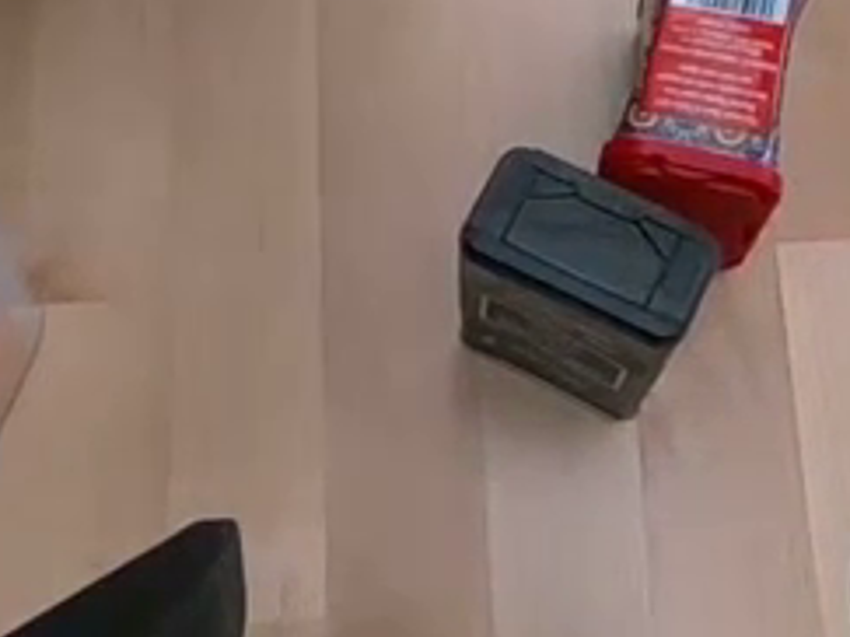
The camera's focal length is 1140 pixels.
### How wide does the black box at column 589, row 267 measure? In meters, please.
0.06 meters

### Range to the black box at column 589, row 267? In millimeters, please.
267 millimeters

